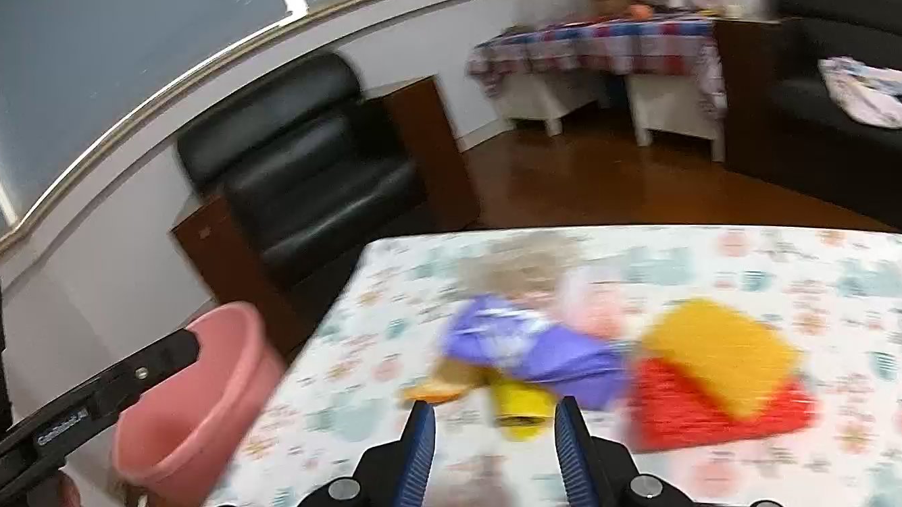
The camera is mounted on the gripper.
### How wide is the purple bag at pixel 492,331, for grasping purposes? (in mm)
approximately 35mm

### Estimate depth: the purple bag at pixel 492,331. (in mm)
approximately 222mm

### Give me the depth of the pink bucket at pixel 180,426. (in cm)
approximately 37.6cm

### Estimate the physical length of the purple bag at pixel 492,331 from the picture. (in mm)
approximately 99mm

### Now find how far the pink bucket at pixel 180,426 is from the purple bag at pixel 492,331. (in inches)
approximately 16.8in

